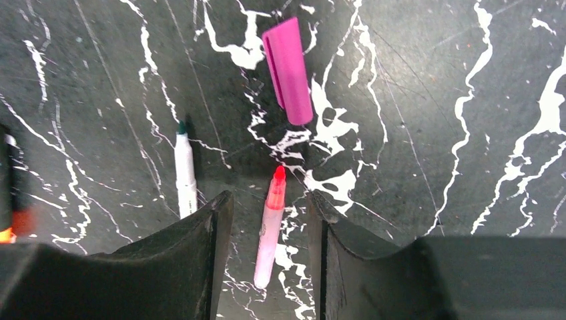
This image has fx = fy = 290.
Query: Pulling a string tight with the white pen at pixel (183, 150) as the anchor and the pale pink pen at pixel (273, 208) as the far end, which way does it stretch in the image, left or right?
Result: Right.
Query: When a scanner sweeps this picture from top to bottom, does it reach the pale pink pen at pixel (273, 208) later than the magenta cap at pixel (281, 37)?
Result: Yes.
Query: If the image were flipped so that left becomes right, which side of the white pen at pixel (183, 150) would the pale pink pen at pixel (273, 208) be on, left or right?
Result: Left.
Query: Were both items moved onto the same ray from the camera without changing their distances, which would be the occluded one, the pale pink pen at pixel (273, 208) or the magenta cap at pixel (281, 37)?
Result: The pale pink pen.
